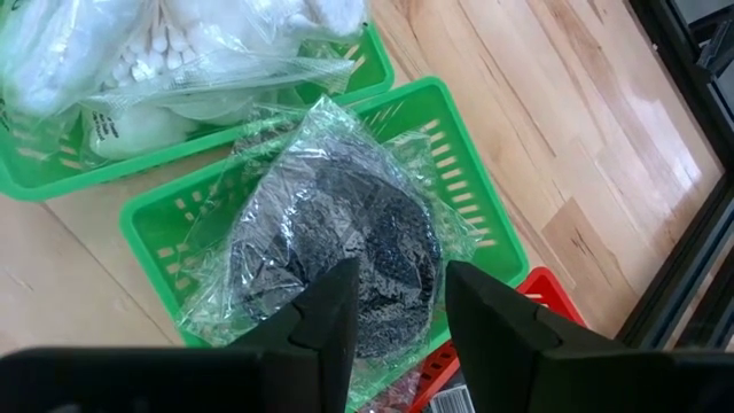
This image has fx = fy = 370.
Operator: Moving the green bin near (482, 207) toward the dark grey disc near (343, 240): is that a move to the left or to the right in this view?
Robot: Left
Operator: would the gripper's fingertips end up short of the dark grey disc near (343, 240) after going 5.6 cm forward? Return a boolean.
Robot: False
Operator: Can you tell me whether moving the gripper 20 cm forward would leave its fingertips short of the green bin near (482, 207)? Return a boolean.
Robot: False
